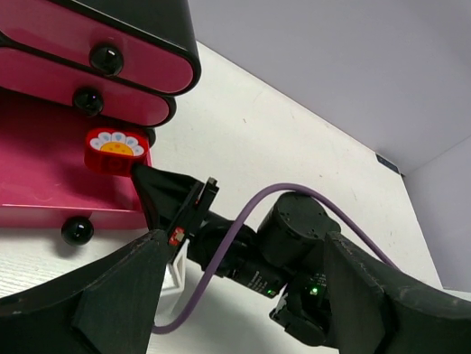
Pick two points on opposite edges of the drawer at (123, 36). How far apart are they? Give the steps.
Actual size ≈ 17.5 cm
Endpoints: (4, 36), (193, 36)
Size in pixels = 193 - 4 = 189 px
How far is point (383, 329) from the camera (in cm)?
7.7
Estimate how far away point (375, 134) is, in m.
0.972
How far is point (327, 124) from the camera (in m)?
0.916
